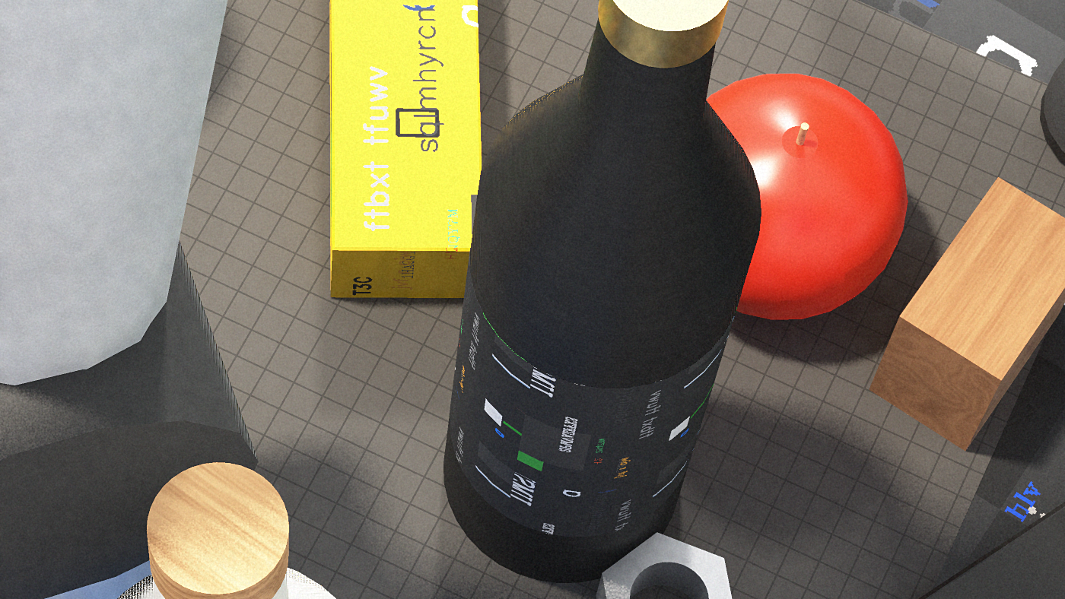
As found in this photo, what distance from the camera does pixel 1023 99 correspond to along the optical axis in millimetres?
1078

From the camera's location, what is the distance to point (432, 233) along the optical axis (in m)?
1.00

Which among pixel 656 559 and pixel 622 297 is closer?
pixel 622 297

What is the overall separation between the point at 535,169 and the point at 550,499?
15.2 cm

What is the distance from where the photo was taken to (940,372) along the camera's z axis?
38.89 inches

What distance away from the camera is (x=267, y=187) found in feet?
3.42

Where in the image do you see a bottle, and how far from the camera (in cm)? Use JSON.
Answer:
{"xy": [599, 299], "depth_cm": 81.5}

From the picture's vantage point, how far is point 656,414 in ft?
2.88

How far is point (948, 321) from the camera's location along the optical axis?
0.98 meters

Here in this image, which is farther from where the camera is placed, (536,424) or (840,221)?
(840,221)

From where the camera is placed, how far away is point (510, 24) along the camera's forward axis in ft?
3.53

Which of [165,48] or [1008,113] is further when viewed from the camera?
[1008,113]

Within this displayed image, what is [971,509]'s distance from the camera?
1.01m

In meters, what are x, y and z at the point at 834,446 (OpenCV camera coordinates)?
(0.097, 0.047, 1.016)

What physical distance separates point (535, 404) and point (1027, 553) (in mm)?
203

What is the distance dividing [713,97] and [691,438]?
0.13 m

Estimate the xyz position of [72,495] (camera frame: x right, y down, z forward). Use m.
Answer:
(-0.113, 0.048, 0.772)

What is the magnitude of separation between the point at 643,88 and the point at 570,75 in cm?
31.6
